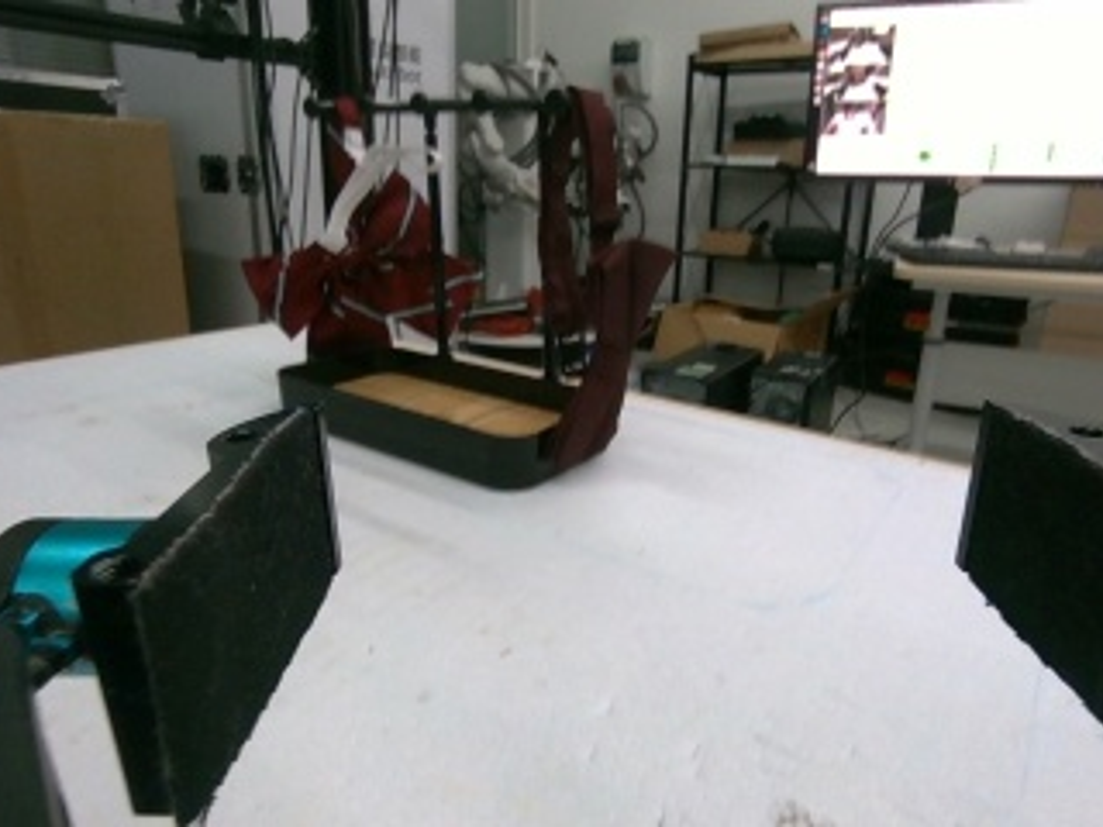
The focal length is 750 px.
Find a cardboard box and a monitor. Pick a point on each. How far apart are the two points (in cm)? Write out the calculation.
Cardboard box: pixel (697, 322), depth ~ 273.5 cm
Monitor: pixel (966, 91), depth ~ 150.9 cm
Difference in the image plane ~ 46.7 cm
Depth difference = 273.5 - 150.9 = 122.6 cm
Straight-line distance = sqrt(difference in the image plane**2 + depth difference**2) = sqrt(46.7**2 + 122.6**2) = 131.2 cm
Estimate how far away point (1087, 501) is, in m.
0.079
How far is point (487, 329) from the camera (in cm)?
285.7
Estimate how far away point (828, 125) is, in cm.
162.0
